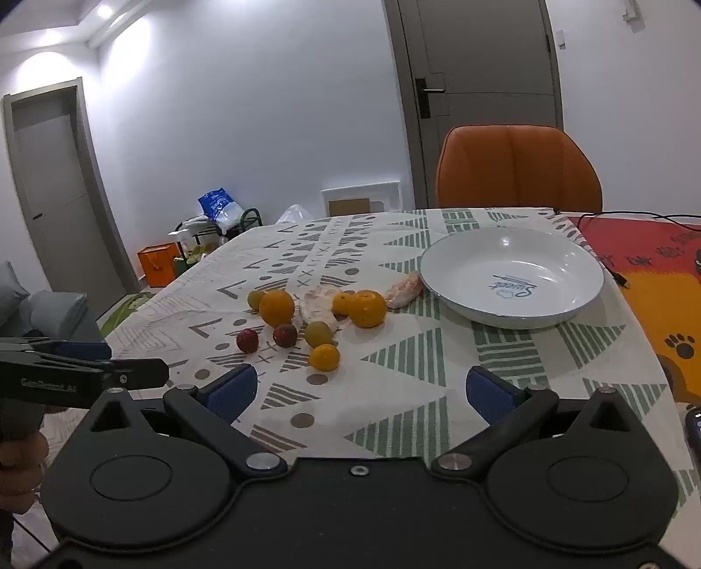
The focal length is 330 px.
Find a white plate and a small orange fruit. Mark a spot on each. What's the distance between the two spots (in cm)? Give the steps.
White plate: pixel (502, 277), depth ≈ 36.1 cm
Small orange fruit: pixel (276, 307), depth ≈ 34.5 cm
Gap across the image ≈ 26.1 cm
Depth gap = 36.1 - 34.5 = 1.6 cm
Straight-line distance = sqrt(gap across the image^2 + depth gap^2) = sqrt(26.1^2 + 1.6^2) = 26.1 cm
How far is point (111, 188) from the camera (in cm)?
206.5
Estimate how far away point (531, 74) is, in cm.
128.2
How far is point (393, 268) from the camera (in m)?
0.42
